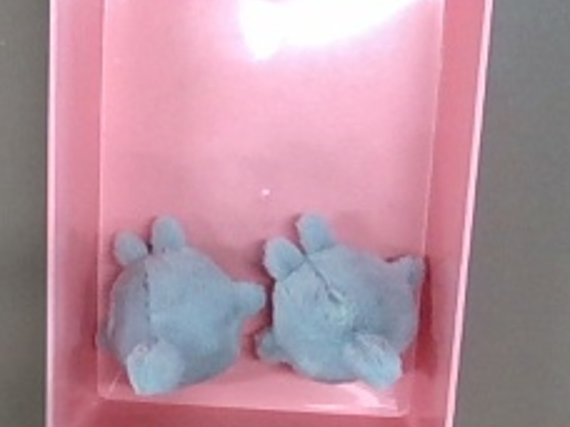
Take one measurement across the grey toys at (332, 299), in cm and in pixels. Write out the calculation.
Real size ≈ 9.2 cm
Opposite edges: (275, 292), (416, 311)
Size in the image = √((416 − 275)² + (311 − 292)²) = 142 px
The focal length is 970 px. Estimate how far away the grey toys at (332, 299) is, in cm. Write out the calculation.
Distance from the camera = focal length × real size ÷ size in the image = 970 × 9.2 ÷ 142 = 62.8 cm
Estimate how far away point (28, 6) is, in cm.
62.8
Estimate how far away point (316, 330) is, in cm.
60.6
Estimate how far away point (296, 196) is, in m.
0.645
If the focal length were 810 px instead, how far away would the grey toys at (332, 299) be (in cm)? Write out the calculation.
Distance from the camera = focal length × real size ÷ size in the image = 810 × 9.2 ÷ 142 = 52.5 cm
